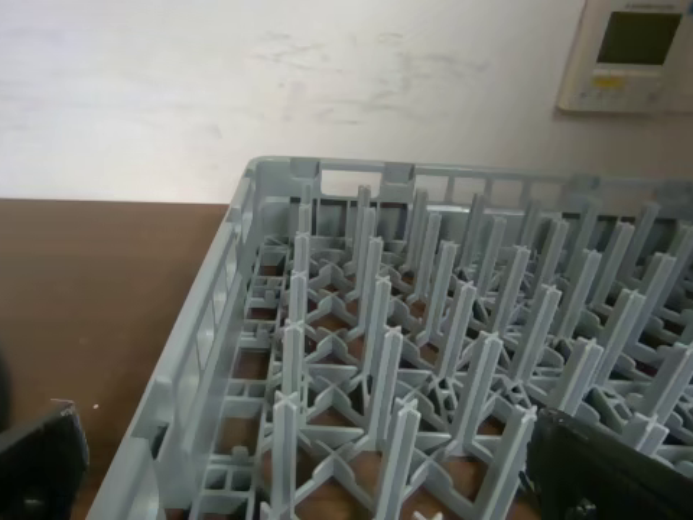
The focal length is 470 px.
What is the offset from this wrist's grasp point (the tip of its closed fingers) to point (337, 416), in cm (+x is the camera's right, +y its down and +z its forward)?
(0.2, 6.6, 20.7)

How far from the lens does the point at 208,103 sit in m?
0.549

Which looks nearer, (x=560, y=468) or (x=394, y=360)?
(x=560, y=468)

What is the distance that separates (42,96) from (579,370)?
60.7cm

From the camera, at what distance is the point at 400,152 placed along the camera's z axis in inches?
23.86

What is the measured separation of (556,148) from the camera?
24.70 inches

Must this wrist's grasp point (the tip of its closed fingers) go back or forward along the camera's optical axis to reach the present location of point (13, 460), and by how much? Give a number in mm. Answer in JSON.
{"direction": "back", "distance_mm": 27}

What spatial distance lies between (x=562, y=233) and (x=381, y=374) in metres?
0.266

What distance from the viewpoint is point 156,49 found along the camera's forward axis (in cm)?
51.3

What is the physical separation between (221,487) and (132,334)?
0.581 ft

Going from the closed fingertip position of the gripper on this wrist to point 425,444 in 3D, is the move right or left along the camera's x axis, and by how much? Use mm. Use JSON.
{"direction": "right", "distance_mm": 55}

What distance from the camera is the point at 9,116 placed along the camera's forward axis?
0.529m

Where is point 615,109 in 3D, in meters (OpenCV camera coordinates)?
(0.332, -0.187, 0.606)

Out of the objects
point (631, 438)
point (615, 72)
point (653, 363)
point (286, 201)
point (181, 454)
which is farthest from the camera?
point (615, 72)

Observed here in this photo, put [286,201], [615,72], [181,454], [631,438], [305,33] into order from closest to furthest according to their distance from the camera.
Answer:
[181,454], [631,438], [286,201], [305,33], [615,72]

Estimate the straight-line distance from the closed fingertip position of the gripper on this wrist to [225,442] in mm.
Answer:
203

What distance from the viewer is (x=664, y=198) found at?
19.28 inches

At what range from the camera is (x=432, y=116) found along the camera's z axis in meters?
0.588

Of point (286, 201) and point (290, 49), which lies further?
point (290, 49)

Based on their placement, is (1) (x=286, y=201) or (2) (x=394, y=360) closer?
(2) (x=394, y=360)

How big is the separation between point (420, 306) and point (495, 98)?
1.019 ft

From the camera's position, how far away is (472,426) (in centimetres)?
28.5

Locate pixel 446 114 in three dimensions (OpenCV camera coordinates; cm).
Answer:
(12.2, -17.9, 58.9)

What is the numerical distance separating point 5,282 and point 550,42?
640 mm

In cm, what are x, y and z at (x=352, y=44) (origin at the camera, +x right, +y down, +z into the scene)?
(0.7, -24.7, 53.6)

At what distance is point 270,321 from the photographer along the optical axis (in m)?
0.375

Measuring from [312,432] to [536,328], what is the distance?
163 mm
